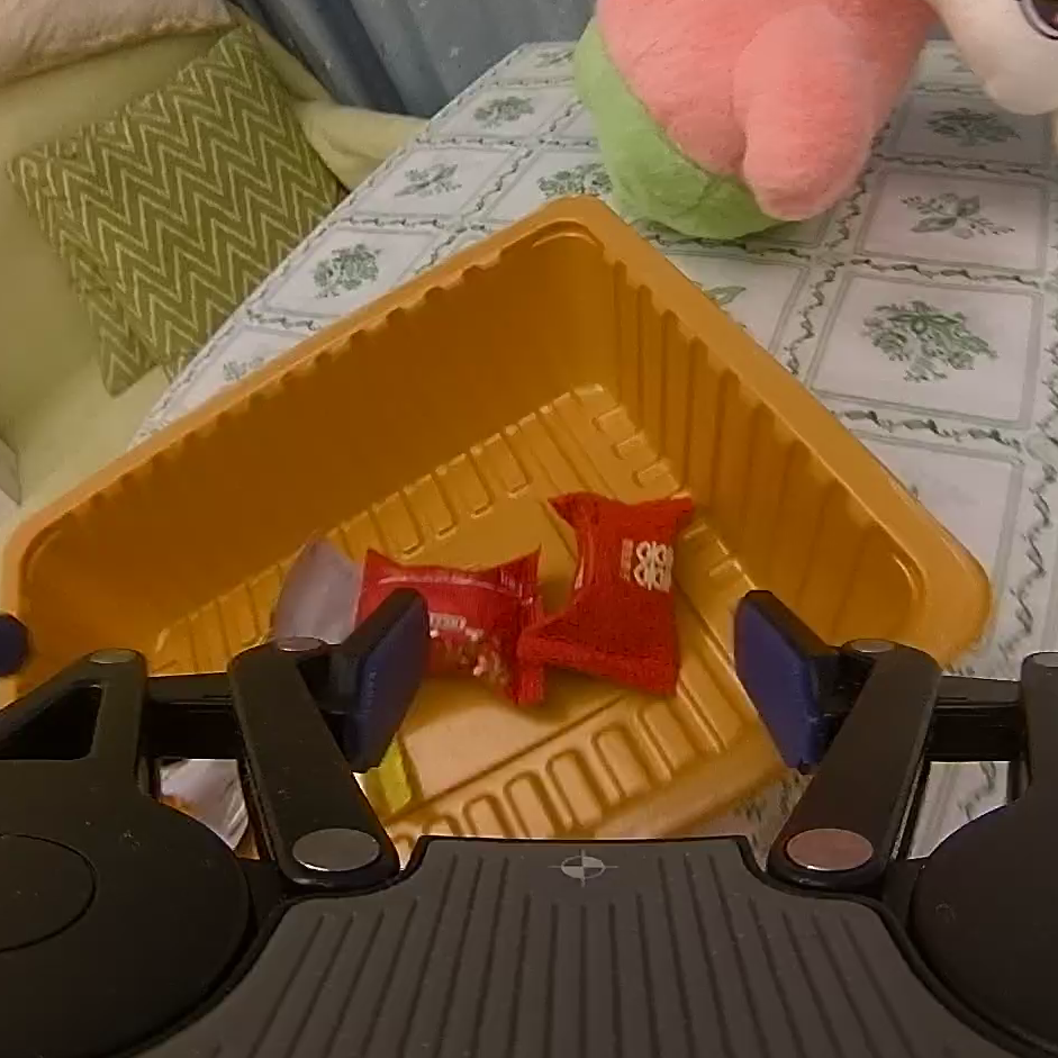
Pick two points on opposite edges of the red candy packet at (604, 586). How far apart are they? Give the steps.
Actual span ≈ 5.4 cm
Edges: (597, 676), (612, 499)
Apparent span = sqrt((612 - 597)^2 + (676 - 499)^2) = 178 px
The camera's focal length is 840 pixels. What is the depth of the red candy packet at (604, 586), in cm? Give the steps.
Depth = focal length * actual span / apparent span = 840 * 5.4 / 178 = 25.5 cm
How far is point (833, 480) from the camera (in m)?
0.198
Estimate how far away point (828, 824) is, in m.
0.061
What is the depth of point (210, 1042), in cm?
3.6
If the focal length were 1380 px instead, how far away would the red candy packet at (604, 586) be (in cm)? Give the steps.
Depth = focal length * actual span / apparent span = 1380 * 5.4 / 178 = 41.9 cm
